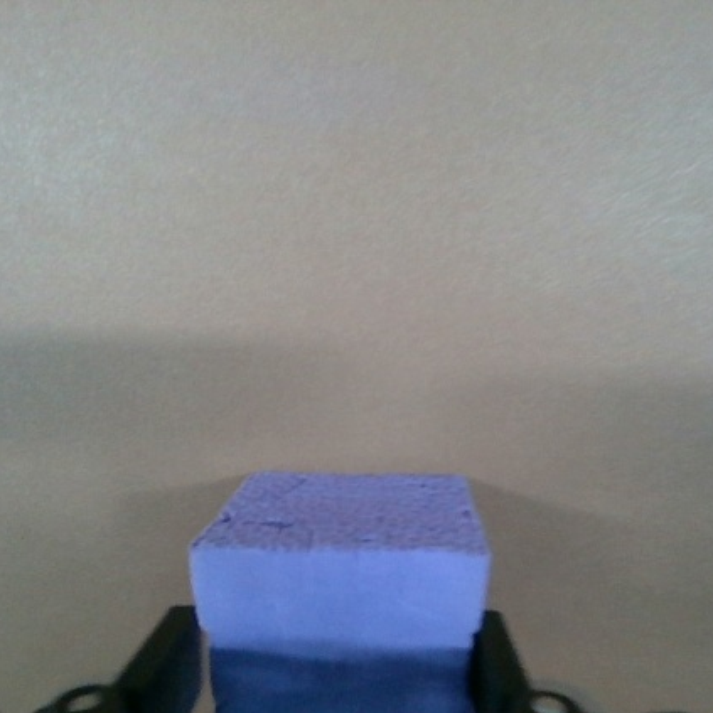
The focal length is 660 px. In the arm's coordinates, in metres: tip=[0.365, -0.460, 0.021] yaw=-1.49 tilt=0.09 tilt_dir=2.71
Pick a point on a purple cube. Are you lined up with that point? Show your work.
Purple cube: pixel (337, 550)
Where the gripper would land: (335, 658)
Error right in the picture ~ 0.004 m
Error up in the picture ~ 0.039 m
Picture right, in the arm's axes = (cos(yaw), sin(yaw)) = (cos(-1.49), sin(-1.49)) = (0.081, -0.997)
Picture up, in the arm's axes = (-sin(yaw), cos(yaw)) = (0.997, 0.081)
Move = error right * picture right + error up * picture up = 0.004 * (0.081, -0.997) + 0.039 * (0.997, 0.081) = (0.039, -0.001) m
Goal = tip + move = (0.365, -0.460) + (0.039, -0.001) = (0.404, -0.461) m
Distance to move = sqrt(0.039**2 + (-0.001)**2) = 0.039 m
Lined up (within 0.02 m)? 0.039 >= 0.02, so no
